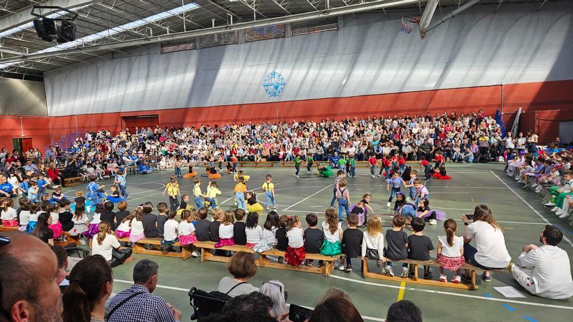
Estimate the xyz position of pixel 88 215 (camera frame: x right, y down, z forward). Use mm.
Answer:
(-8117, 2239, 14000)

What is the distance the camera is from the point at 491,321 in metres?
5.23

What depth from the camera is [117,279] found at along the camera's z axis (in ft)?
24.5

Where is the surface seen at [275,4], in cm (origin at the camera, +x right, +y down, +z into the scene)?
(-96, -1320, 2877)

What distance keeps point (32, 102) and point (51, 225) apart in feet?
143

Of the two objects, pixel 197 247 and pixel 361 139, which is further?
pixel 361 139

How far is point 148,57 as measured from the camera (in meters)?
38.8

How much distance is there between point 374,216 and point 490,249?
7.10 feet

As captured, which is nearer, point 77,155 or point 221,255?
point 221,255

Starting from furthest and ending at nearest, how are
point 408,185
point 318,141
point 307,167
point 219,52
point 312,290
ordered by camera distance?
point 219,52, point 318,141, point 307,167, point 408,185, point 312,290

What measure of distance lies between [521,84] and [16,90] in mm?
52954

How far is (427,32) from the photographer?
28.2 meters

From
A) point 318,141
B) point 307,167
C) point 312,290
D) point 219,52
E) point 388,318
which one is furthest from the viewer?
point 219,52

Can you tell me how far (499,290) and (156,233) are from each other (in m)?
7.94

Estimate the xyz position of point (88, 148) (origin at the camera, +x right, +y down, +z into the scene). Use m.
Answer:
(-20.64, -1.29, 35.59)

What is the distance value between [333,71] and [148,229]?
25.7 m

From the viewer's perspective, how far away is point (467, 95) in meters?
27.8

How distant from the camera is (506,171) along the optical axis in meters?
19.0

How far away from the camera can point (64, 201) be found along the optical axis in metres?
10.4

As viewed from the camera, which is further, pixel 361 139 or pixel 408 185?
pixel 361 139

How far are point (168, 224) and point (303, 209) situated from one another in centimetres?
570

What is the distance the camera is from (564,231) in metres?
9.39

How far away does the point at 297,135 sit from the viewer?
29.3 meters
